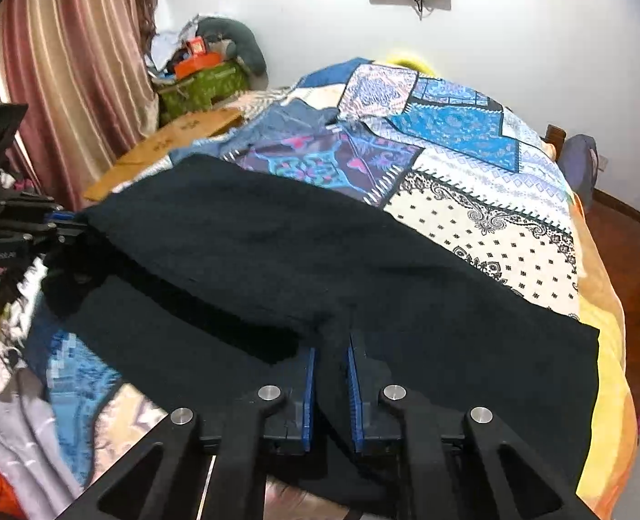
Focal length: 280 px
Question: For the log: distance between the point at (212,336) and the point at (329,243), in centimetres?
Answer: approx. 9 centimetres

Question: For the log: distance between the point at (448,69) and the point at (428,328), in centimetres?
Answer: approx. 152 centimetres

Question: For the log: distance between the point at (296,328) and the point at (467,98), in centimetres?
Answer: approx. 69 centimetres

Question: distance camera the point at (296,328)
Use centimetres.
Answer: approx. 12 centimetres

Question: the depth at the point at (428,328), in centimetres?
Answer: approx. 15 centimetres

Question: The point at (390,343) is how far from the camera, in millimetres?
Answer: approx. 140 millimetres

